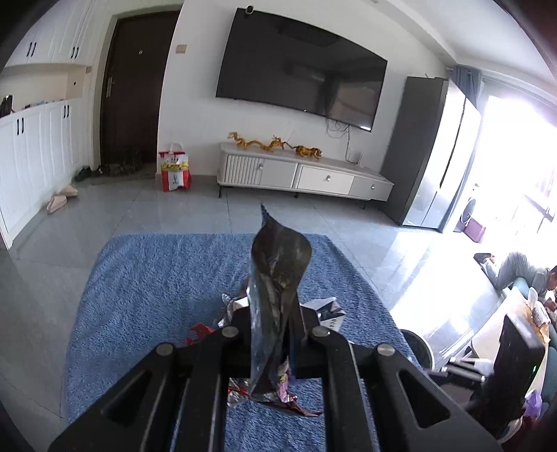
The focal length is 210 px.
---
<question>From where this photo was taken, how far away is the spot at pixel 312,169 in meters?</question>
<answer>1.76 m</answer>
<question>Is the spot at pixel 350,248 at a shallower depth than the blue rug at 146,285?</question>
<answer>no</answer>
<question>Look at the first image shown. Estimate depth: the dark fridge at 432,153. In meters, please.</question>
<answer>1.55 m</answer>
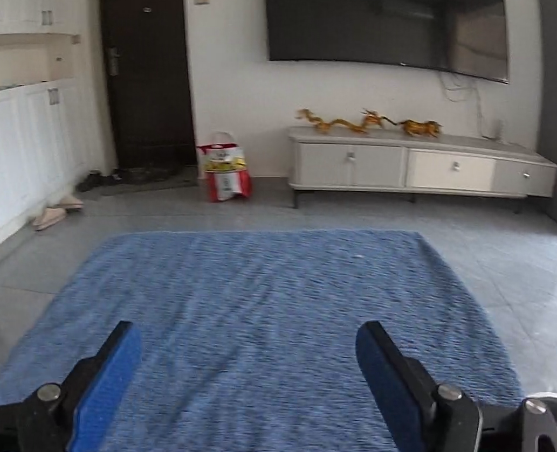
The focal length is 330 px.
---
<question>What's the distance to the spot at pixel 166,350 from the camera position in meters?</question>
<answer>0.33 m</answer>
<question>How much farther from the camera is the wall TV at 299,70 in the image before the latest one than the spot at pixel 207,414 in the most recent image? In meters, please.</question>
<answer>1.16 m</answer>
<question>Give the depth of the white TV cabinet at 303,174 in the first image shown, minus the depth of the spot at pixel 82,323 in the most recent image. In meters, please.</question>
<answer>1.42 m</answer>
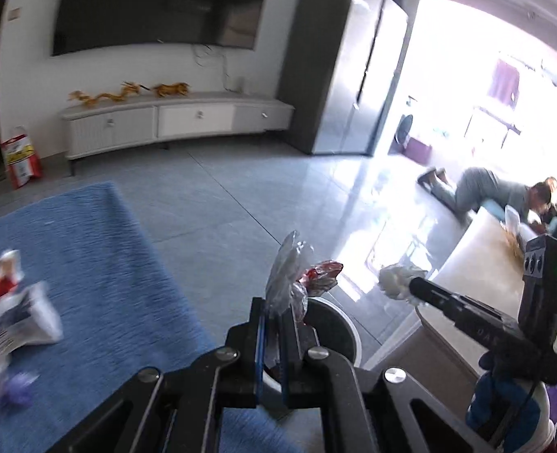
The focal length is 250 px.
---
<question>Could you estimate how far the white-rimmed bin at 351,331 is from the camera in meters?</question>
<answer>0.49 m</answer>
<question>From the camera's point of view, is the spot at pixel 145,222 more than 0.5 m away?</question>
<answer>yes</answer>
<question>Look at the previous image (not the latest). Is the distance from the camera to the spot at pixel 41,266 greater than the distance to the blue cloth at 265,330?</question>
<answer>yes</answer>
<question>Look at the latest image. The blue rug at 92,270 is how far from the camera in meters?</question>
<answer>0.25 m</answer>
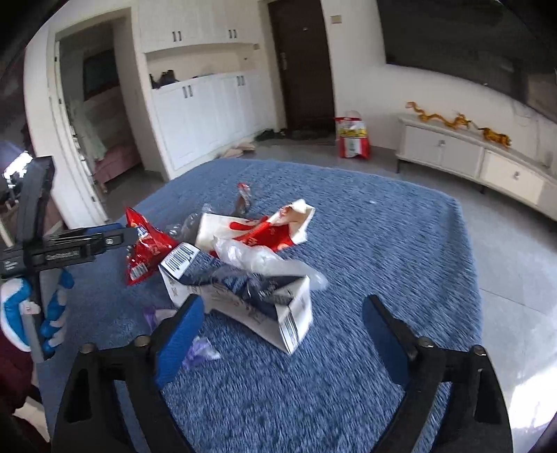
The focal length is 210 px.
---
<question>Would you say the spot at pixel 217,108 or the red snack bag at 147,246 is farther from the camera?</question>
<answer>the spot at pixel 217,108</answer>
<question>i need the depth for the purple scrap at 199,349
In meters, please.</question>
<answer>0.14 m</answer>
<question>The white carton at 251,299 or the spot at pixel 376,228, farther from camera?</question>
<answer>the spot at pixel 376,228</answer>
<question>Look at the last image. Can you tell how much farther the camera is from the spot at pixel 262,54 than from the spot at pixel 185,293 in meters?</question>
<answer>1.76 m</answer>
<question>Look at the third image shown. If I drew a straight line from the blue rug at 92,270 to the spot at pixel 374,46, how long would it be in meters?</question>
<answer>2.40 m</answer>
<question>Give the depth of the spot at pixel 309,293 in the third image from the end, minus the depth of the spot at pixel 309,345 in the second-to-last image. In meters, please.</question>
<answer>0.34 m</answer>
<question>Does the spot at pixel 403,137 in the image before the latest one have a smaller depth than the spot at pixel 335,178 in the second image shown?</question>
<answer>no</answer>
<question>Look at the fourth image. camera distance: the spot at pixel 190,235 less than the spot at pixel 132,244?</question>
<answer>no</answer>
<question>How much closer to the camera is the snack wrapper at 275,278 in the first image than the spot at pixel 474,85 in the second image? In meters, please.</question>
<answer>1.62 m</answer>
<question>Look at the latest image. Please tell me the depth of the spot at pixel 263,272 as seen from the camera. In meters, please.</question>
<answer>0.16 m</answer>
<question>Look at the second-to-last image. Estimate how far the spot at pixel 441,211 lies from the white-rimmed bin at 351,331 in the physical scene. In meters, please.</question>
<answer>2.04 m</answer>
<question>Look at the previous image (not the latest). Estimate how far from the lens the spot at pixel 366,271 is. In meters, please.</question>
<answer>1.07 m</answer>
